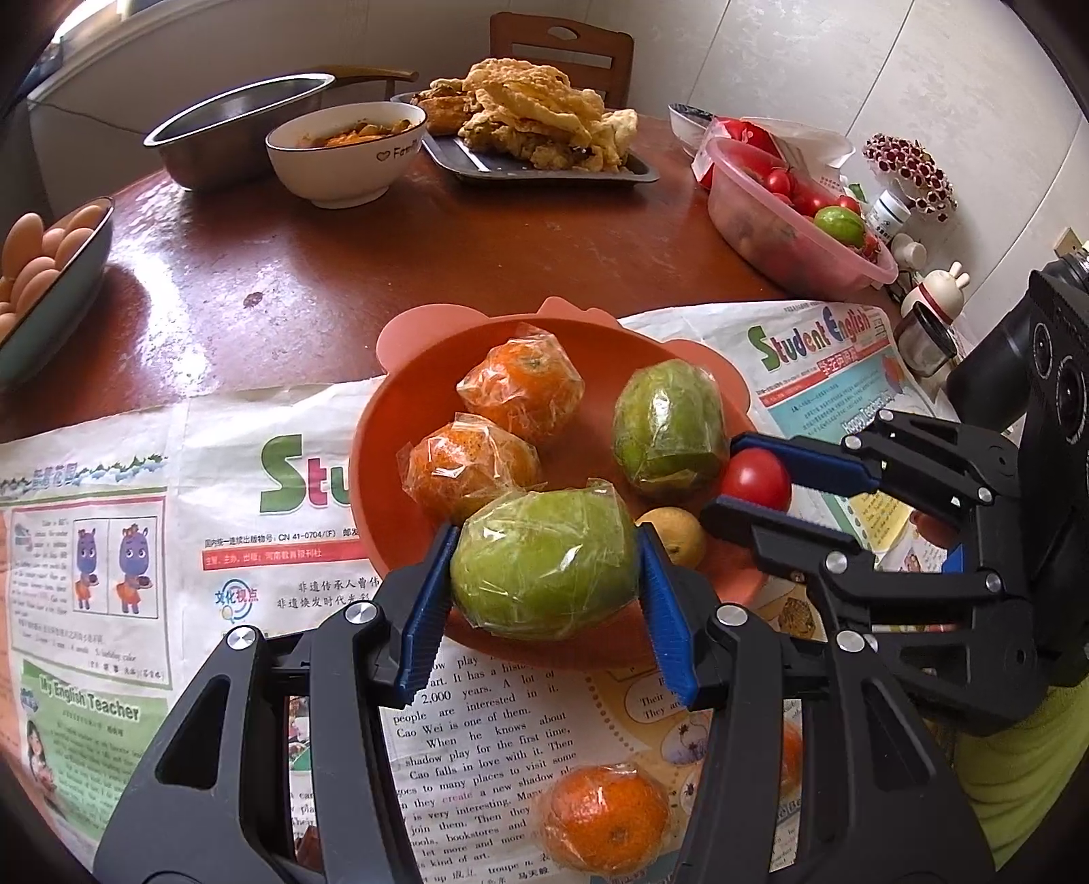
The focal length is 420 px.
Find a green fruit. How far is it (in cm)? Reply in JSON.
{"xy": [542, 563], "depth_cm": 9.4}
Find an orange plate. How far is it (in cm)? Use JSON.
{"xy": [429, 348], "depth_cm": 14.8}
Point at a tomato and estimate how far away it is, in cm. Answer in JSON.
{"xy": [754, 477], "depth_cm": 12.7}
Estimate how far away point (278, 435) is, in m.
0.140
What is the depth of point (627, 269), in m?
0.252
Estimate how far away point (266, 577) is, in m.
0.115
